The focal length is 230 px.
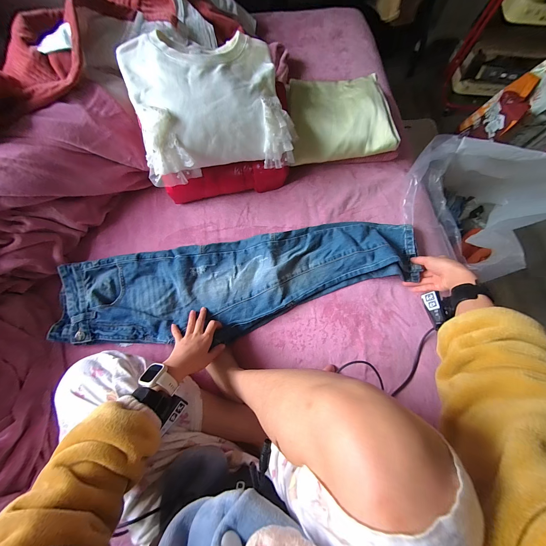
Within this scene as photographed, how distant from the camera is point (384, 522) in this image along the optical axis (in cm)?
14.4

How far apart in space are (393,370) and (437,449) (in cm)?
40.7

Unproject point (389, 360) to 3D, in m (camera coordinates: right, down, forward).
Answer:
(0.266, 0.199, 0.535)

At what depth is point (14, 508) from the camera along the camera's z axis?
248 mm

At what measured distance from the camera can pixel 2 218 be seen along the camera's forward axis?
1.608 ft

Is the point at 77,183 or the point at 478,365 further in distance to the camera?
the point at 77,183

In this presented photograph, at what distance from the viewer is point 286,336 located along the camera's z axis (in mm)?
562

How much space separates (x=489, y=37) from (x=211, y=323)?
175.0 centimetres

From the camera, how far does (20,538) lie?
222 millimetres

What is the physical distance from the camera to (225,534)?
0.739 ft

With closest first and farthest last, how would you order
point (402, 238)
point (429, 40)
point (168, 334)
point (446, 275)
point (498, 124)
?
point (446, 275)
point (168, 334)
point (402, 238)
point (498, 124)
point (429, 40)

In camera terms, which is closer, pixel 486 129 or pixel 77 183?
pixel 77 183

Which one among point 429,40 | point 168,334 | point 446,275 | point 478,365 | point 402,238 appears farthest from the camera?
point 429,40

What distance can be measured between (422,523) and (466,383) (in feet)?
0.67

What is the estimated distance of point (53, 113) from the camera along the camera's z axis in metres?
0.49

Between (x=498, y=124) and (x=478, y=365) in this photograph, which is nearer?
(x=478, y=365)

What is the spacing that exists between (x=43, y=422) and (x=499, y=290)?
1640mm

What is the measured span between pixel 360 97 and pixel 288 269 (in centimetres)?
47.8

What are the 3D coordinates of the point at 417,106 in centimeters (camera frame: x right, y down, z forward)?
(90.5, -104.2, 147.0)

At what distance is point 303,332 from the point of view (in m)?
0.56

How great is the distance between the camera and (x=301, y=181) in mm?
662

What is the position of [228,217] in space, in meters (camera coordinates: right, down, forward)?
(-0.120, -0.150, 0.633)

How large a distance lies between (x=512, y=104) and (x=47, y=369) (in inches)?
75.50
